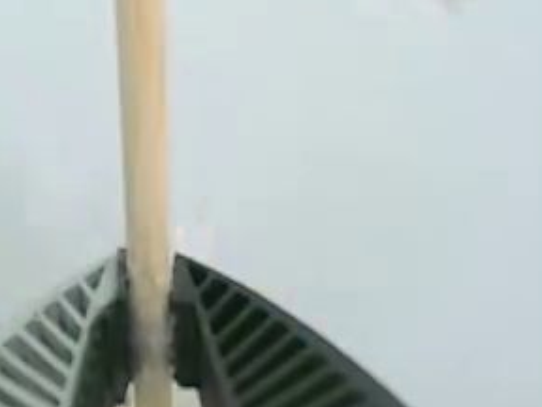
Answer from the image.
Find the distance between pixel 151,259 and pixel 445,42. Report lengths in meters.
About 0.401m, straight-line.
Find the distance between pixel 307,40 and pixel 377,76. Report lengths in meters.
About 0.050m, straight-line.
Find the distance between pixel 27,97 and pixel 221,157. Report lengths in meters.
About 0.121m, straight-line.
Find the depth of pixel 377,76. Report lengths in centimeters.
Roughly 49.6cm from the viewpoint.
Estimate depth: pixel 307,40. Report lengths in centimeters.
The camera is 47.5cm from pixel 307,40.
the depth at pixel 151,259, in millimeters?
It's 120mm away.
